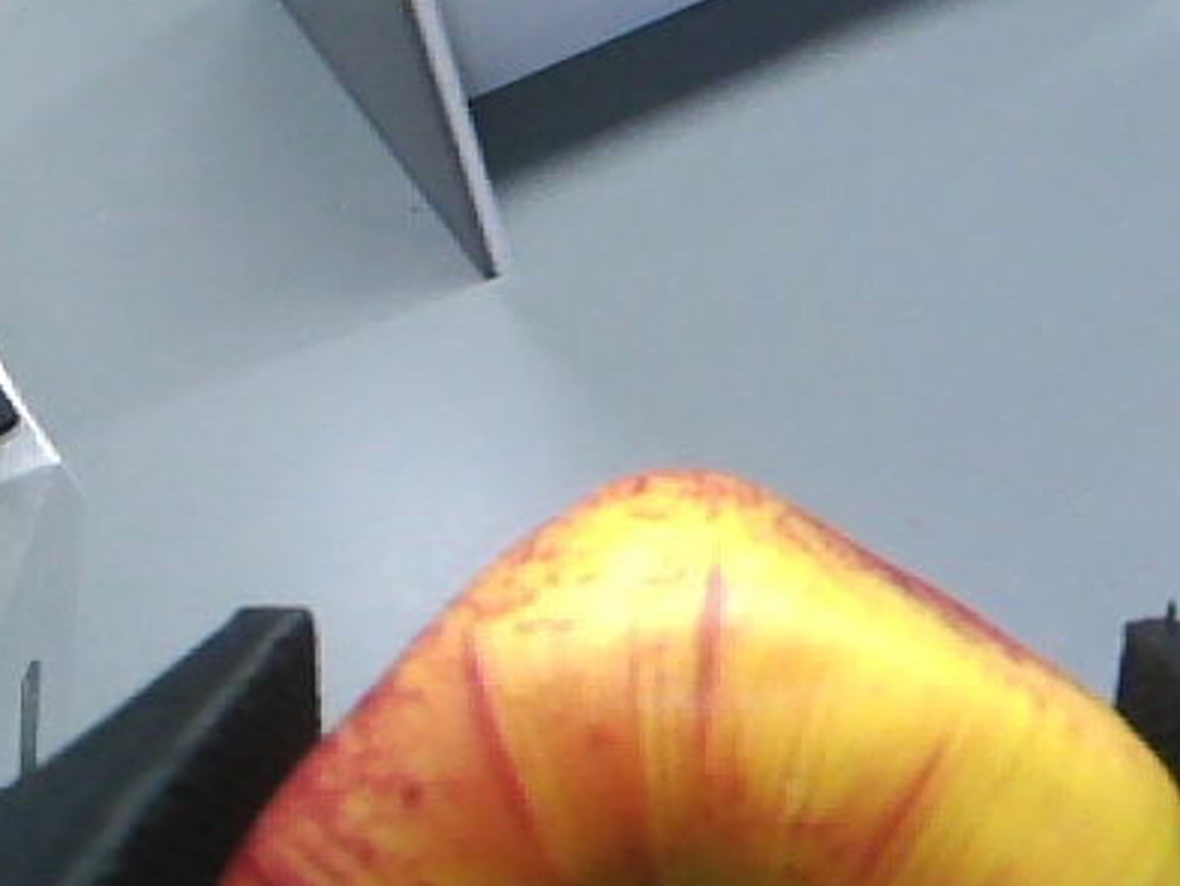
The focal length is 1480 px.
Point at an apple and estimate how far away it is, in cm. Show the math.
Position in the image: (707, 818)
Endpoints: (277, 794), (1178, 794)
Apparent size = 1178 - 277 = 901 px
Real size: about 5.8 cm
Distance = focal length * real size / apparent size = 1480 * 5.8 / 901 = 9.5 cm
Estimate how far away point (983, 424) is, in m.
1.48
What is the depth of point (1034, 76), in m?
1.83
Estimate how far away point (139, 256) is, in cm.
178.4
